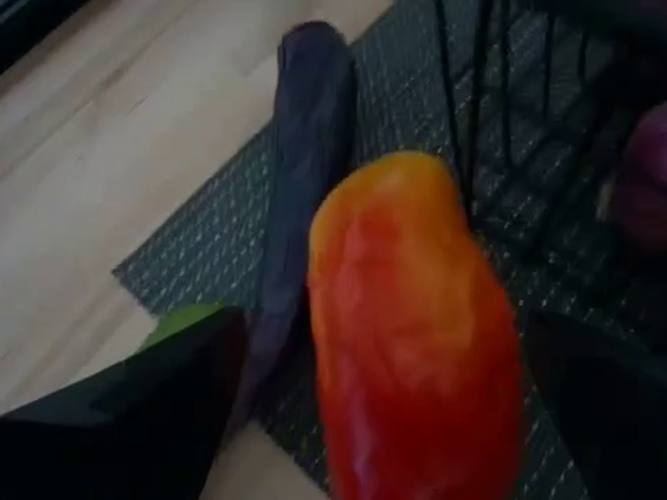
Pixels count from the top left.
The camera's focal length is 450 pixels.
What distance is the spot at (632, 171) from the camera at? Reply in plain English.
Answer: In this image, the depth of the spot at (632, 171) is roughly 146 millimeters.
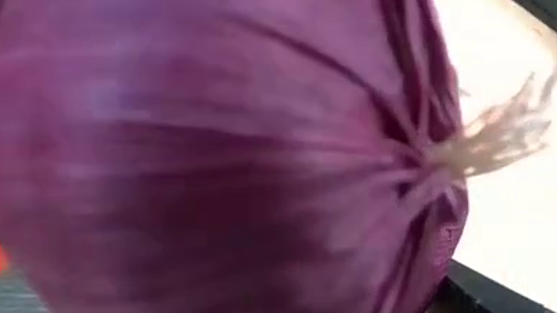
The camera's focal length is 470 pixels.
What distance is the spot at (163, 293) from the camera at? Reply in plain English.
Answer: In this image, the depth of the spot at (163, 293) is roughly 60 millimeters.
